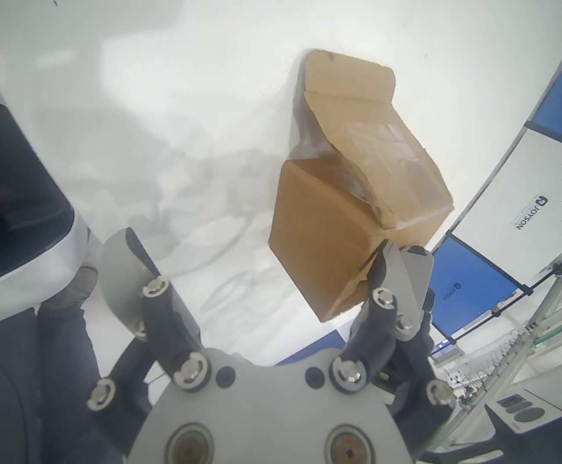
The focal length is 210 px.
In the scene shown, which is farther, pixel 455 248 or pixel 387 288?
pixel 455 248

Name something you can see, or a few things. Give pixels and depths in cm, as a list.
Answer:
- carton [351, 198]: 11.2 cm

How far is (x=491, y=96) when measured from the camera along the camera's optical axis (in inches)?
8.42

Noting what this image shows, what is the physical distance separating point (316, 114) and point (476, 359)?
6.307 meters

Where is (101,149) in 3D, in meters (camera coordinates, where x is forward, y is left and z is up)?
(0.091, 0.077, 0.037)

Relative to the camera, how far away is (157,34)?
7.5 cm

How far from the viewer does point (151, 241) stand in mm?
134

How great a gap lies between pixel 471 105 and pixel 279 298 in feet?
1.020

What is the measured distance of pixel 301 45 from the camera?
10.1cm

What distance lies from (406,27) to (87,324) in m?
1.496

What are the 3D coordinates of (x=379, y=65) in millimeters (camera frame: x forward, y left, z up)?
(123, -65, 102)

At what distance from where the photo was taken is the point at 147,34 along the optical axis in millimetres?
74

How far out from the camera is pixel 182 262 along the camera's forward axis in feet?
0.520

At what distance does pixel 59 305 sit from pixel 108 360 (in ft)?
2.568

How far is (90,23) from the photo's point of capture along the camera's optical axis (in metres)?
0.064

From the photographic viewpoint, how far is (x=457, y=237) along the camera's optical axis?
2623 millimetres

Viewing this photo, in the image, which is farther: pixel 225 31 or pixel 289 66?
pixel 289 66

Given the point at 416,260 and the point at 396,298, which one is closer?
the point at 396,298
